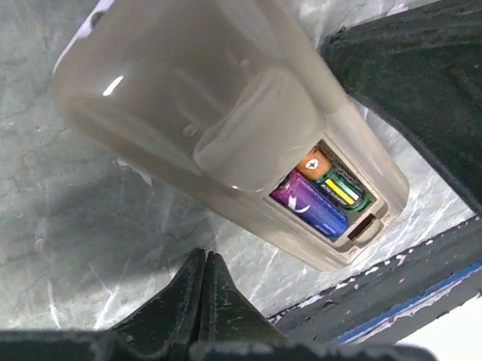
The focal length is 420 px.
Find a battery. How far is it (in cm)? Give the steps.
Location: (296, 193)
Endpoints: (301, 219), (323, 195)
Size in pixels = √((323 − 301)² + (219 − 195)²) = 33 px
Actual size ≈ 1.0 cm
Depth = focal length × actual size ÷ size in pixels = 420 × 1.0 ÷ 33 = 12.7 cm
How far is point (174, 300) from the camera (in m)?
0.096
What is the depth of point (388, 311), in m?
0.274
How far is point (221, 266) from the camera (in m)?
0.125
